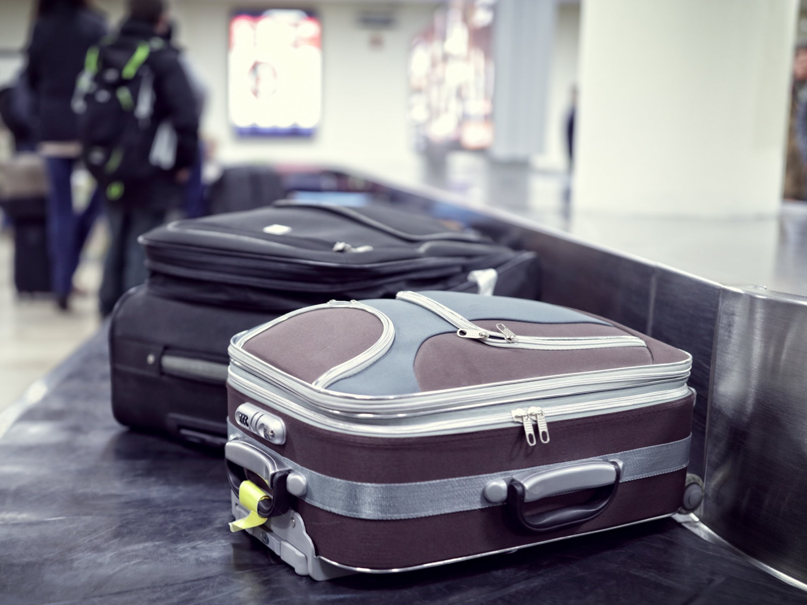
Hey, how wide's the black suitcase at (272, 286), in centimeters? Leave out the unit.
39.9
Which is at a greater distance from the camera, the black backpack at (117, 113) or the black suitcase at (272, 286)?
black backpack
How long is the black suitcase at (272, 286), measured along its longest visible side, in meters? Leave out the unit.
0.756
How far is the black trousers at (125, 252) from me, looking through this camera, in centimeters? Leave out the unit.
441.6
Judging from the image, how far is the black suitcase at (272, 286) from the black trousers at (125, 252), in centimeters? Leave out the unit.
228.3
